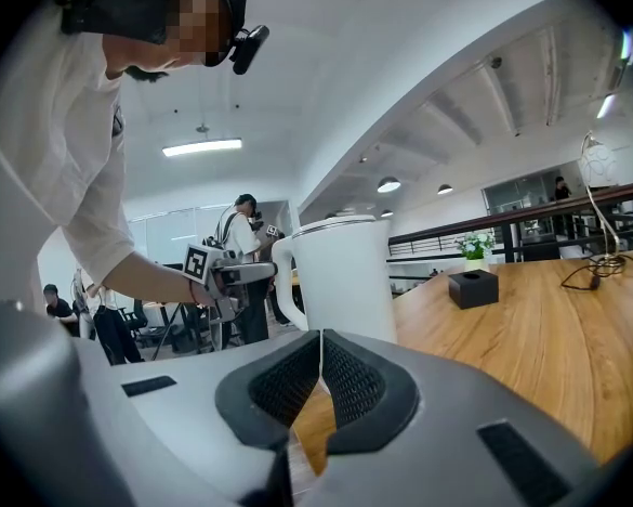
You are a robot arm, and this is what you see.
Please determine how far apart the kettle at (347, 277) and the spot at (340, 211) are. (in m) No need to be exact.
about 6.43m

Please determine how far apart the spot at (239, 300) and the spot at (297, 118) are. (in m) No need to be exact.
about 3.77m

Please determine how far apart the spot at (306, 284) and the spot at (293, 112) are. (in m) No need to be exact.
about 3.68m

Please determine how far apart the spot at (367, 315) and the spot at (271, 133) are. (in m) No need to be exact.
about 4.06m

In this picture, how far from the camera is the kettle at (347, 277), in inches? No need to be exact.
about 8in

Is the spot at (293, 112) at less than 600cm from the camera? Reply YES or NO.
YES

